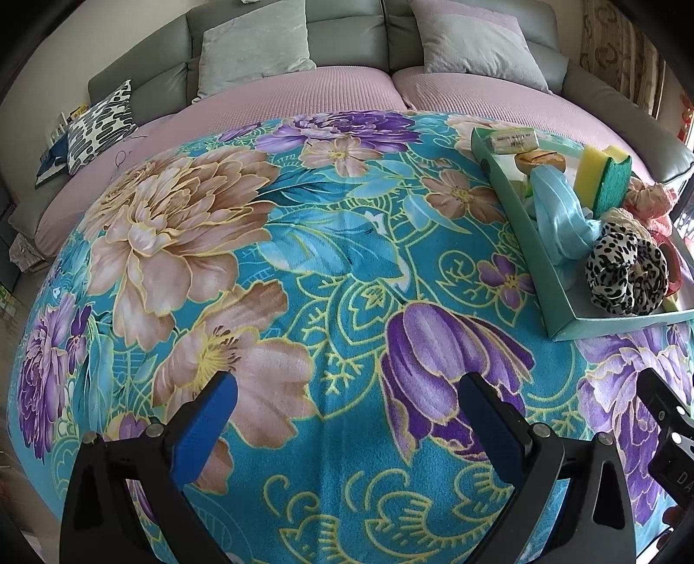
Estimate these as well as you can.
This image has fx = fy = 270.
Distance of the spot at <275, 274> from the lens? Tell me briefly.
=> I'd estimate 17.5cm.
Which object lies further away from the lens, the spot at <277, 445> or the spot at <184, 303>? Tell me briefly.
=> It's the spot at <184, 303>.
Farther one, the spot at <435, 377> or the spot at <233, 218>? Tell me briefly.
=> The farther one is the spot at <233, 218>.
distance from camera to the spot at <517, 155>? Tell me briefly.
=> 17.7cm from the camera.
